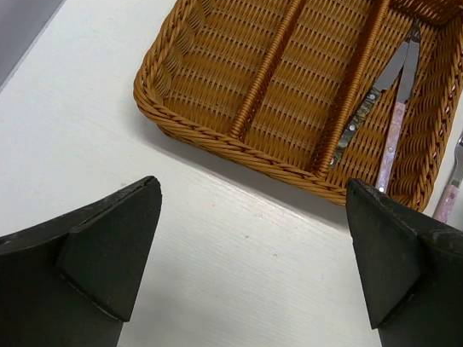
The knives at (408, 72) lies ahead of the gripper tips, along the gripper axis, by 9.4 inches.
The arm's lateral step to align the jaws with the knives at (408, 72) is 6.9 inches to the right.
